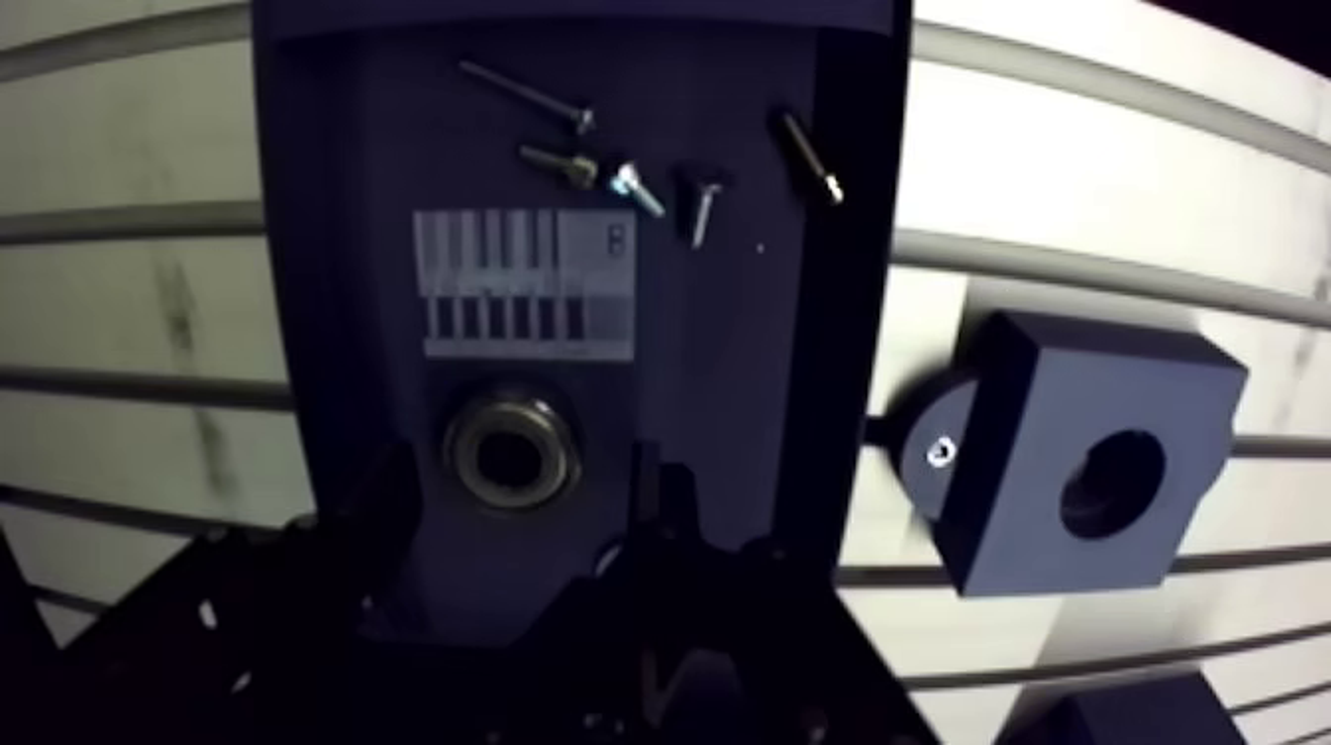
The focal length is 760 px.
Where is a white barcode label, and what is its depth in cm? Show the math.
Position in the image: (523, 270)
Edges: (418, 286), (634, 286)
Span in the image = 634 - 418 = 216 px
True span ≈ 5.0 cm
Depth = focal length * true span / span in the image = 760 * 5.0 / 216 = 17.6 cm
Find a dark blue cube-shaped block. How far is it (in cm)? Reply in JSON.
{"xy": [1088, 510], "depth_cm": 19.0}
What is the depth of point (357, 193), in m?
0.157
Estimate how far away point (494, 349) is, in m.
0.176
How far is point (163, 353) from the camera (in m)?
0.182
